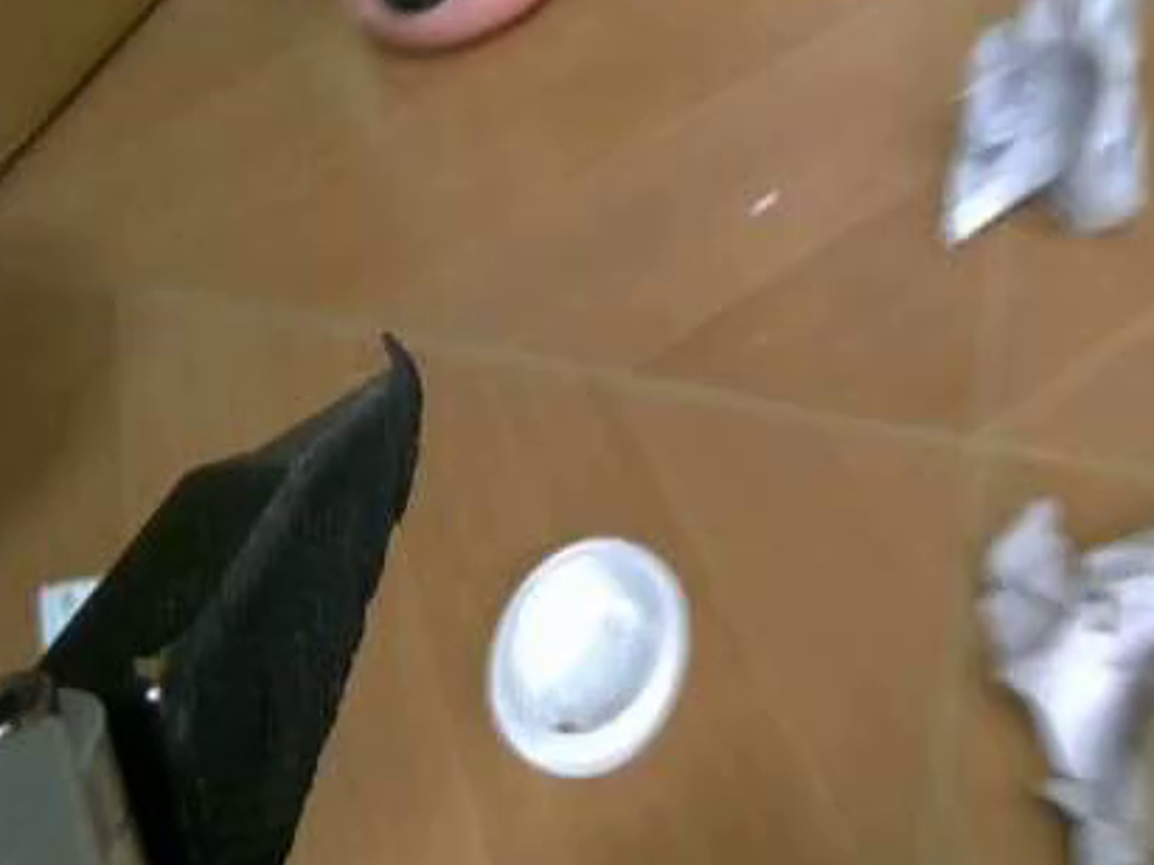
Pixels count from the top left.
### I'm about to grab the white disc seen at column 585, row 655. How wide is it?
~94 millimetres

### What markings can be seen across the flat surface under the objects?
Thin, pale straight lines run across the brown surface and meet one another.

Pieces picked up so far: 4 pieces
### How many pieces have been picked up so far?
4 pieces

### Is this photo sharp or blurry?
Blurry

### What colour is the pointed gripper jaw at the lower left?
Black or very dark grey

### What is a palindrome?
A palindrome is a word or phrase that reads the same forwards and backwards, such as "level".

